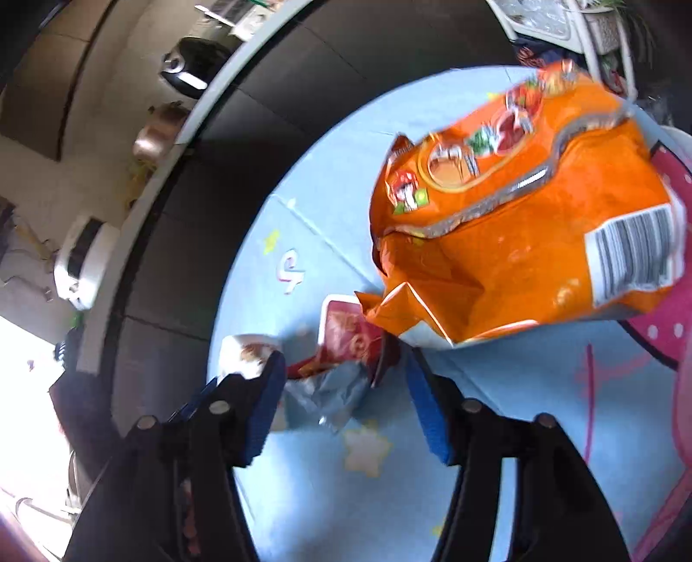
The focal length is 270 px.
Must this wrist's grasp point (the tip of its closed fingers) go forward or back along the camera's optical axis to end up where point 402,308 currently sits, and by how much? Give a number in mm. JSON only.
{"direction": "back", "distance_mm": 21}

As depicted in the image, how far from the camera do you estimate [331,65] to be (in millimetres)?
639

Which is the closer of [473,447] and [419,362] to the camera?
[473,447]

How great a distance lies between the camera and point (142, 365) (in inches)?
17.12

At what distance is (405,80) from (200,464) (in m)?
1.037

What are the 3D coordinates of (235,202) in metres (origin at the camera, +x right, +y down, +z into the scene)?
(-0.410, -0.314, 0.895)

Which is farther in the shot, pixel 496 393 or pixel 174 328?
pixel 174 328

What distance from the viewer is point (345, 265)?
216mm

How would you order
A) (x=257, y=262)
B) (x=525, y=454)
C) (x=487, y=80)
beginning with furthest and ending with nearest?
1. (x=257, y=262)
2. (x=487, y=80)
3. (x=525, y=454)

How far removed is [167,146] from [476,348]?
120.0cm

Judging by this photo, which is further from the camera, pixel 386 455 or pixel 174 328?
pixel 174 328

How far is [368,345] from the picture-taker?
0.479 feet

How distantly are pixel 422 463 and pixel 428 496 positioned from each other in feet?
0.071

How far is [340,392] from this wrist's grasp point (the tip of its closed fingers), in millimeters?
20

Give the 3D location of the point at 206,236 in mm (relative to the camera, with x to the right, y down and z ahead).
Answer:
(-430, -157, 733)

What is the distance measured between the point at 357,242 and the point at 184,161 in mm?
922

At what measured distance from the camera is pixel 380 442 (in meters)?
0.143

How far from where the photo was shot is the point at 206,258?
0.698 metres

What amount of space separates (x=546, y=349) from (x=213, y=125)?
3.467 feet

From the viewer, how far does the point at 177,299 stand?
1.889 feet

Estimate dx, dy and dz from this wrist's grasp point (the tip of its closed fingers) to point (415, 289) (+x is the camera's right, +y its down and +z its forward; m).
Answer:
(0.026, -0.036, -0.028)

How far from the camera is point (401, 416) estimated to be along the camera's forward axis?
14.1cm

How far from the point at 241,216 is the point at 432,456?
3.094ft

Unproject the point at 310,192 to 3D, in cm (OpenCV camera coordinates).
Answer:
(-4.3, -11.2, 29.9)

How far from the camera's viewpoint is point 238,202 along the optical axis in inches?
35.72

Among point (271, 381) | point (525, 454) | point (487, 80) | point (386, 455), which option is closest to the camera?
point (525, 454)

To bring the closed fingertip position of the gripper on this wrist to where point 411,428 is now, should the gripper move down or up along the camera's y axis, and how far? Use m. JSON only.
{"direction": "down", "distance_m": 0.044}
